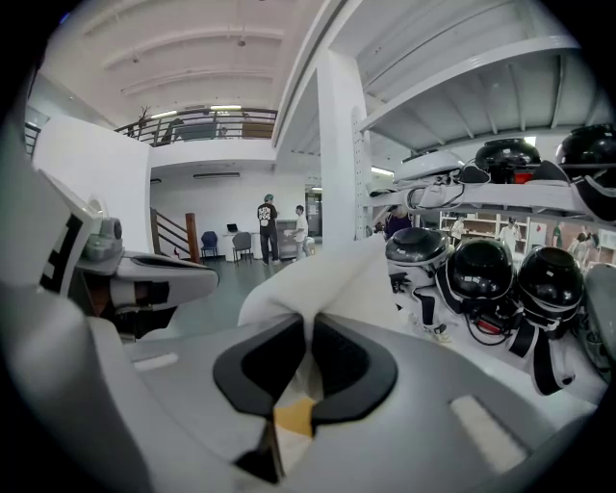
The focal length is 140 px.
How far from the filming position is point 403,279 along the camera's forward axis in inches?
20.18

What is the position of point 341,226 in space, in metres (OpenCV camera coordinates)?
(0.160, -0.099, 0.767)

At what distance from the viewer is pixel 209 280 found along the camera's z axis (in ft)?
0.42

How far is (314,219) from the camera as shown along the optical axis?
5399 mm

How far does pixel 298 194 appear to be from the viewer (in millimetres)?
4213

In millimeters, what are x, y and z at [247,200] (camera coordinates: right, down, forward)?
(-1709, -1198, 3654)

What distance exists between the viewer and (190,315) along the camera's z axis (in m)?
1.35

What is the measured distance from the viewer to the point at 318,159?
3191 millimetres

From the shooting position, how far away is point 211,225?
3367mm

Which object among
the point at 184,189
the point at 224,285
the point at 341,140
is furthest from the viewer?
the point at 184,189

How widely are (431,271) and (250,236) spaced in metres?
3.21

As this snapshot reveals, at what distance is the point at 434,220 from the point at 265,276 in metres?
4.18

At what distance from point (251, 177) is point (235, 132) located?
1286mm

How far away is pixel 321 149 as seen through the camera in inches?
32.91

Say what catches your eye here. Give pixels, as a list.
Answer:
- yellow strip [295, 413]

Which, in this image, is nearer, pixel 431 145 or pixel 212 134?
pixel 431 145

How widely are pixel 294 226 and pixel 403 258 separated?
378.1cm

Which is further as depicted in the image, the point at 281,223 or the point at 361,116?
the point at 281,223
